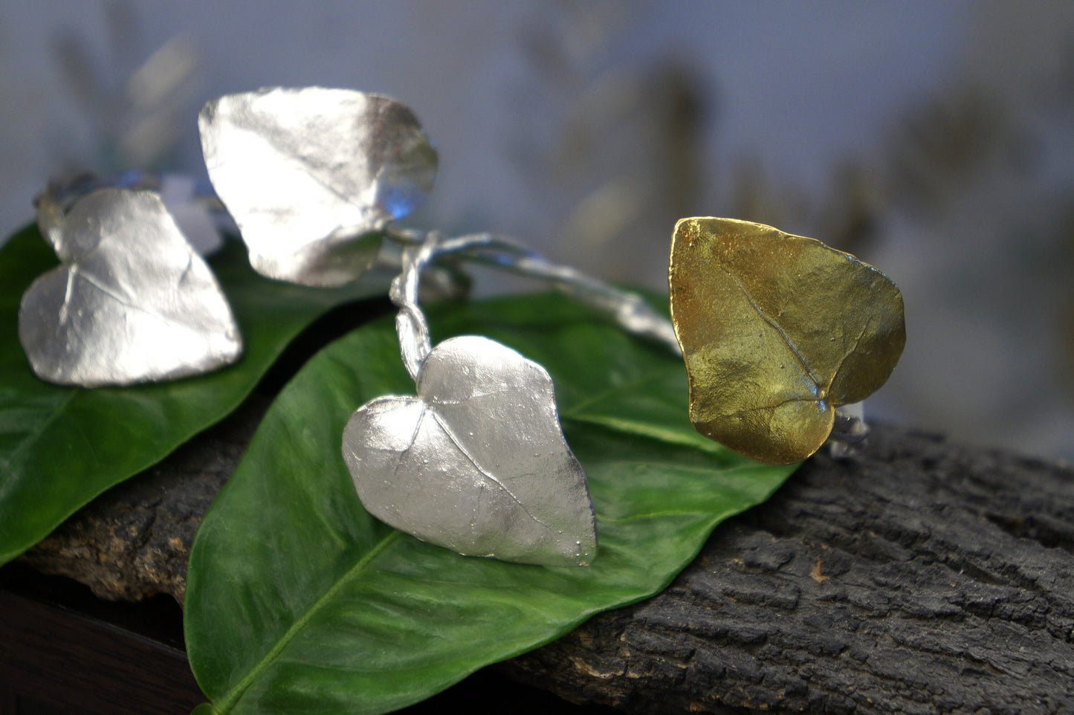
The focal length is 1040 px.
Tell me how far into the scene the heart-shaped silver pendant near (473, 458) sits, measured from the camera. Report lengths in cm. 11.7 cm
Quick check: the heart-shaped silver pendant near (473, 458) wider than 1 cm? yes
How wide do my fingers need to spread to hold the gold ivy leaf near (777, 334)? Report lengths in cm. 2.8 cm
